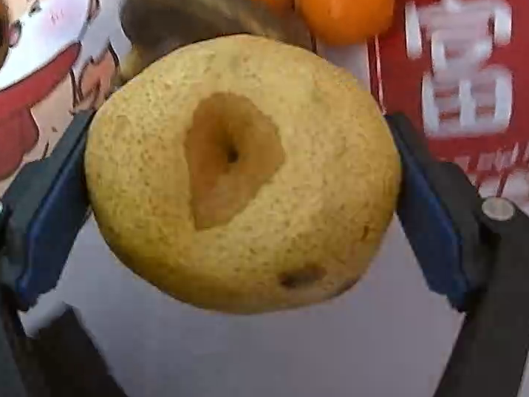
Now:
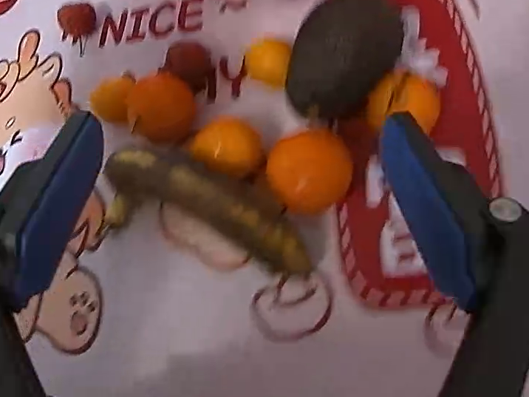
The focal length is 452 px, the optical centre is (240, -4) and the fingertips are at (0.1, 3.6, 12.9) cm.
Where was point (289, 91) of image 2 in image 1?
out of view
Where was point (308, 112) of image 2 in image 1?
out of view
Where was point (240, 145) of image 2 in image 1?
out of view
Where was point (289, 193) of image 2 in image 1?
[320, 19]
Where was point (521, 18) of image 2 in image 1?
out of view
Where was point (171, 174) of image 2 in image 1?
out of view
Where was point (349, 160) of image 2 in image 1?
out of view
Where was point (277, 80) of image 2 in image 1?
out of view
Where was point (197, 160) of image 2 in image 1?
out of view
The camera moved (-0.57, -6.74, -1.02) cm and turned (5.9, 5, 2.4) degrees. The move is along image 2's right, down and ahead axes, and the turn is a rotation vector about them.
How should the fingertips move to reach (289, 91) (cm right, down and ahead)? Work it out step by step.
In image 1: out of view, so can't triangulate
Estimated depth ≈ 23.9 cm
Right of the camera = (x - centre x) · depth / focal length = (289 - 240) · 23.9 / 452 = 2.6 cm
Down from the camera = (y - centre y) · depth / focal length = (91 - (-4)) · 23.9 / 452 = 5.0 cm
From the fingertips = (right, down, depth) - fingertips = (2.6, 5.0, 23.9) - (0.1, 3.6, 12.9) = (2.5, 1.4, 11.0) cm
Would closing now pinch that exact spot? no
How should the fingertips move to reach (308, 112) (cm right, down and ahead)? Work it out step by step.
In image 1: out of view, so can't triangulate
Estimated depth ≈ 23.3 cm
Right of the camera ≈ 3.6 cm
Down from the camera ≈ 6.2 cm
From the fingertips = (right, down, depth) - fingertips = (3.6, 6.2, 23.3) - (0.1, 3.6, 12.9) = (3.5, 2.6, 10.4) cm
Would closing now pinch that exact spot? no
